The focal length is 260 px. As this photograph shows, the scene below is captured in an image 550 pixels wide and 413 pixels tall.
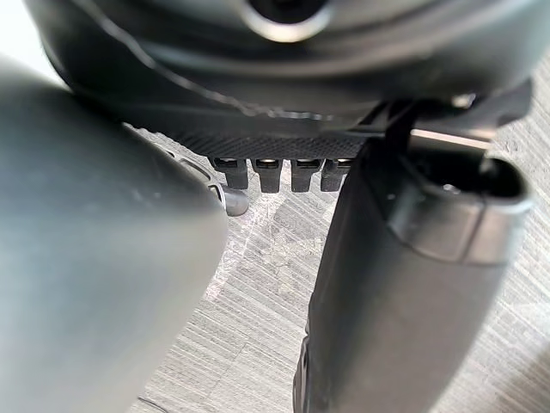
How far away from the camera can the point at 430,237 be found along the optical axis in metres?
0.046

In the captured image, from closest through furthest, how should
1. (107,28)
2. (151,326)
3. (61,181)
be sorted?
(107,28) < (61,181) < (151,326)

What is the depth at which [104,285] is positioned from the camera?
7.5 centimetres

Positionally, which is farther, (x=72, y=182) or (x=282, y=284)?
(x=282, y=284)

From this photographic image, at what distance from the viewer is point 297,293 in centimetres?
68.4

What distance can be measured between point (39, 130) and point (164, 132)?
29mm

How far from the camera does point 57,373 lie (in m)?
0.071

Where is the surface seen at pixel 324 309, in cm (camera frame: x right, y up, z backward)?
(1.0, -2.3, -6.6)

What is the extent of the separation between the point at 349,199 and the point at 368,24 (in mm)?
33

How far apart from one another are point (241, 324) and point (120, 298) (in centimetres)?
64.8

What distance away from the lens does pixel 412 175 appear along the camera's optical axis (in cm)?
4.6

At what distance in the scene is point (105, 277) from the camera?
7.5 centimetres

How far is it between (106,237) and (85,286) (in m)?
0.014

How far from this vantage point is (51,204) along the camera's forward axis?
6.1cm

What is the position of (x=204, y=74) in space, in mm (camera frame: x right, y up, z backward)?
(-14, 26, -44)

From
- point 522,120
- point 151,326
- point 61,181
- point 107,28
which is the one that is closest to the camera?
point 107,28

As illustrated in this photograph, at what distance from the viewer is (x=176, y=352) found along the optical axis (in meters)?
0.666

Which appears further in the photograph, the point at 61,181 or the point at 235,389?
the point at 235,389

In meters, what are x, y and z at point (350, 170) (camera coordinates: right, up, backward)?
(0.016, 0.013, -0.065)

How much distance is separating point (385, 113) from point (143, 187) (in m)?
0.077

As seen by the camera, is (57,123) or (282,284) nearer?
(57,123)

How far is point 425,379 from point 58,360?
0.317 feet

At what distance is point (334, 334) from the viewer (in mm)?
63
